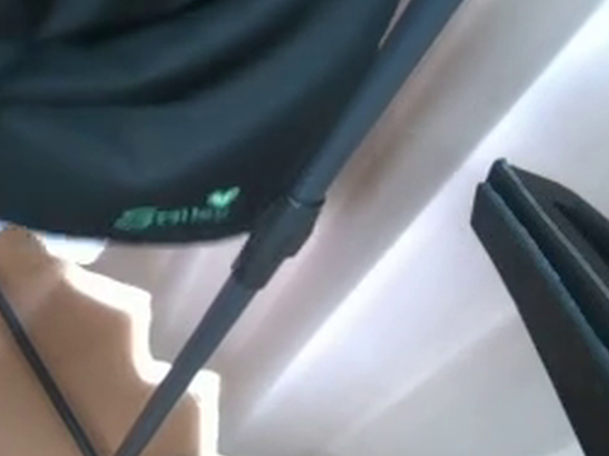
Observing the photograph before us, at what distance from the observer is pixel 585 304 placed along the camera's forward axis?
12.9 centimetres

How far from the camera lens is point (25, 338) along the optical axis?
46.84 inches

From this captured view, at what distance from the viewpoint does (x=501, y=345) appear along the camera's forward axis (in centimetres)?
81.3

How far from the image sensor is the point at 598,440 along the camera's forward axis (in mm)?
132

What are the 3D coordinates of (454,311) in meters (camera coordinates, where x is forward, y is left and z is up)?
(0.811, -0.140, -0.081)

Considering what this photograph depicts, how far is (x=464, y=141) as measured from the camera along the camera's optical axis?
2.230 feet

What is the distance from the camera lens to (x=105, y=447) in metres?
1.167

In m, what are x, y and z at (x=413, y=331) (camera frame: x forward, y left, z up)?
(0.852, -0.107, -0.106)

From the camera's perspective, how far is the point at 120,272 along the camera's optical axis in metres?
1.237

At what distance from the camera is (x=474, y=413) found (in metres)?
0.853

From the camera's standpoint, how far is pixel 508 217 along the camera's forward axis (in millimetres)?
153

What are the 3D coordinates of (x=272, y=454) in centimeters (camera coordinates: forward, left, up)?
(115.0, 5.1, -32.9)
